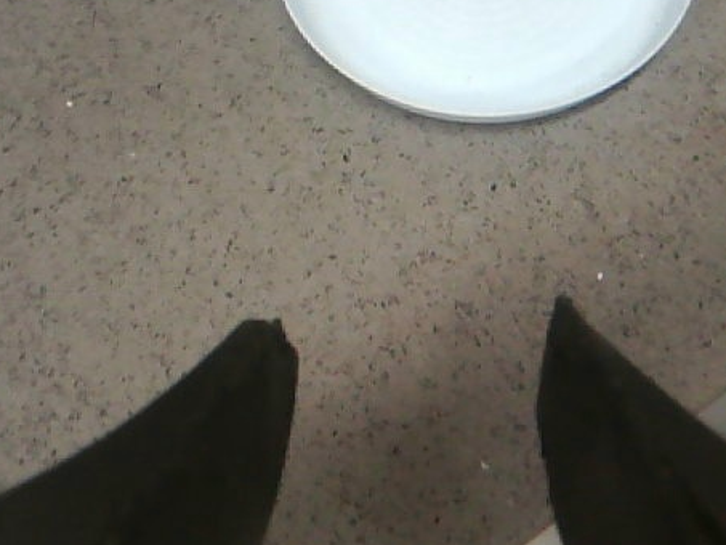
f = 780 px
[INFO] pixel (451, 169) or pixel (250, 343) in front: pixel (250, 343)
[INFO] sensor-to-pixel (66, 305) distance: 311 millimetres
[INFO] depth at pixel (165, 363): 300 millimetres
[INFO] camera range to pixel (72, 199): 327 millimetres
[INFO] pixel (305, 74) depth (from camera): 338 millimetres
[INFO] lens-to-pixel (189, 79) distance: 342 millimetres
